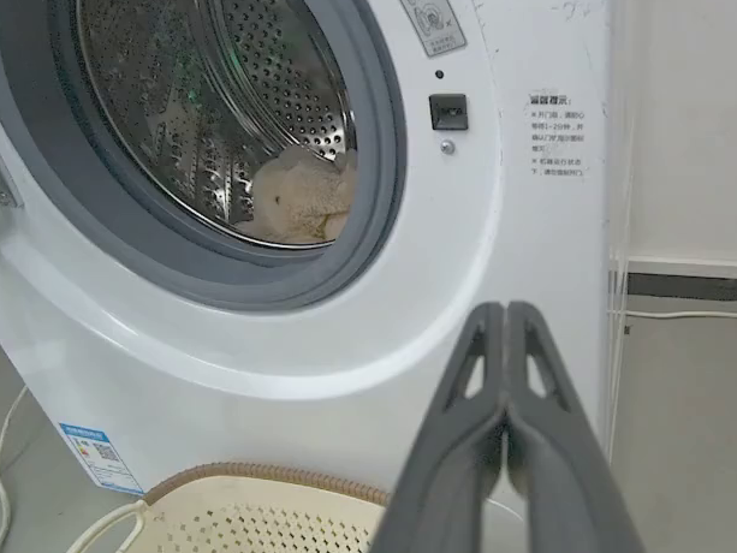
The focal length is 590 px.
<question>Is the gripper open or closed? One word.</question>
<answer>Closed</answer>
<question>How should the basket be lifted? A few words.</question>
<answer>By its handles, keeping it level</answer>
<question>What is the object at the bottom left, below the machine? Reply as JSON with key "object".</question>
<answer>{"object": "cream plastic basket"}</answer>
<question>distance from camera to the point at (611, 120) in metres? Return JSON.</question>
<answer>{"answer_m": 0.298}</answer>
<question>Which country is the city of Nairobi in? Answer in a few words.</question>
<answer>Nairobi is in Kenya</answer>
